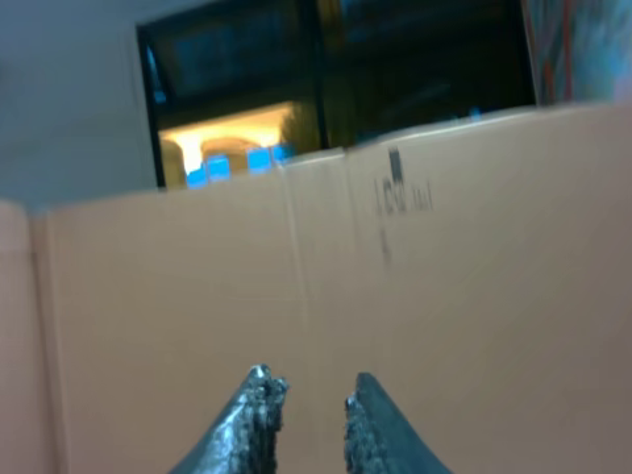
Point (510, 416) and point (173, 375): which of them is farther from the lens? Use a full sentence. Of point (510, 416) and point (173, 375), the more remote from the camera is point (173, 375).
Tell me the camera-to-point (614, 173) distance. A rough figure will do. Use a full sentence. The camera is separated from point (614, 173) by 730 millimetres.
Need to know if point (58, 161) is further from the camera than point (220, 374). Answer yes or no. yes
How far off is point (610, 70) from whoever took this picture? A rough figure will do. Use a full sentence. Looking through the camera, point (610, 70) is about 1330 millimetres away.
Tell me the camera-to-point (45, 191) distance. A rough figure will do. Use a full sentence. The camera is separated from point (45, 191) by 3409 millimetres.
